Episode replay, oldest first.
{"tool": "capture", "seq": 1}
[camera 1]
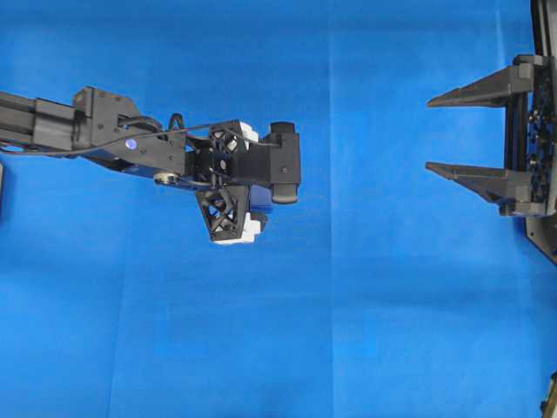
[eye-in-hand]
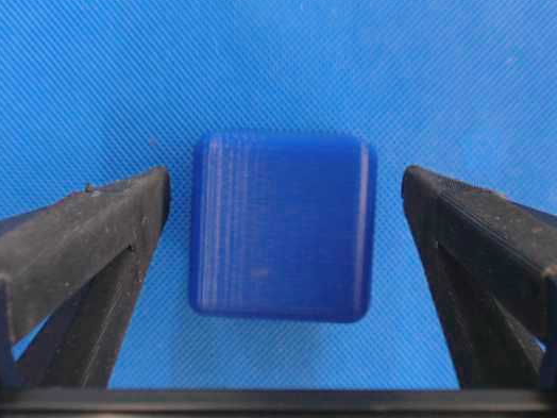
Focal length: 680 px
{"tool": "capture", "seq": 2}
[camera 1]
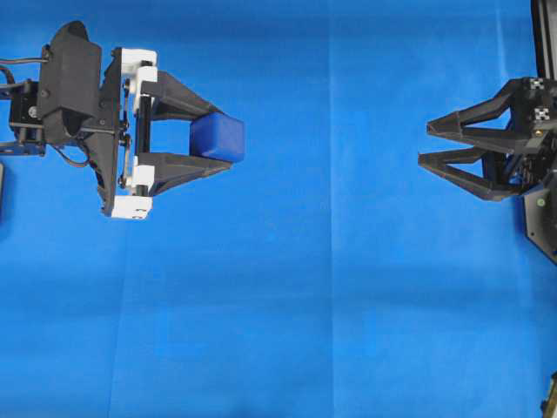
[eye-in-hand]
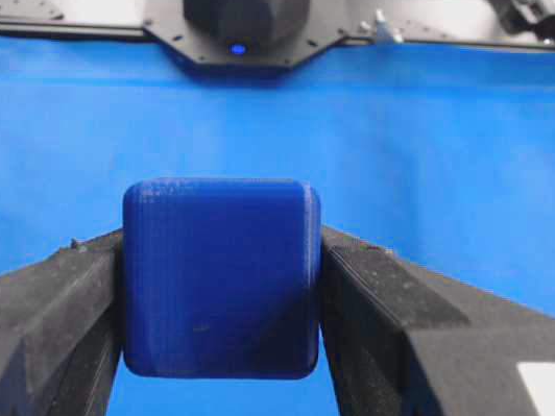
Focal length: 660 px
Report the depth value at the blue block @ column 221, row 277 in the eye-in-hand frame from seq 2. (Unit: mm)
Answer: 140 mm
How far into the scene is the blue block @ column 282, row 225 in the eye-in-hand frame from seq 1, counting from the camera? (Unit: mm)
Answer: 147 mm
